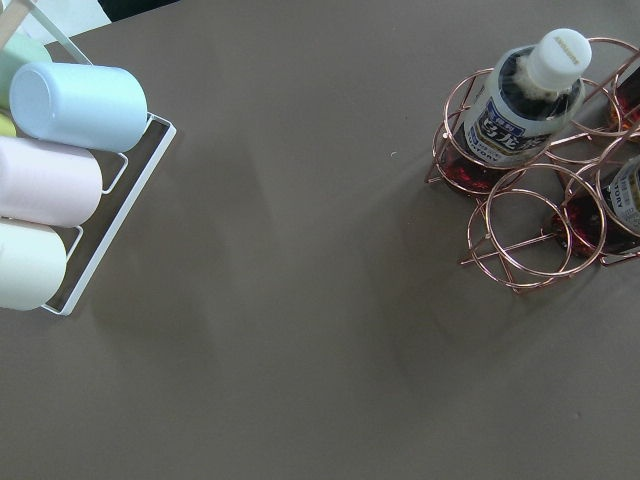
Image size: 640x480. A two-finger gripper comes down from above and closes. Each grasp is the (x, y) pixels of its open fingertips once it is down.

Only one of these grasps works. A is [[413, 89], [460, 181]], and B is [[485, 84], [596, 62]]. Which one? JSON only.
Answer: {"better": "B", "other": "misses"}

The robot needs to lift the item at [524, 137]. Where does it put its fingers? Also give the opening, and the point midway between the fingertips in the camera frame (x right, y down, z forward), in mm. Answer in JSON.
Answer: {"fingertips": [[488, 63], [584, 114]], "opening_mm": 66, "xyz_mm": [133, -96, 288]}

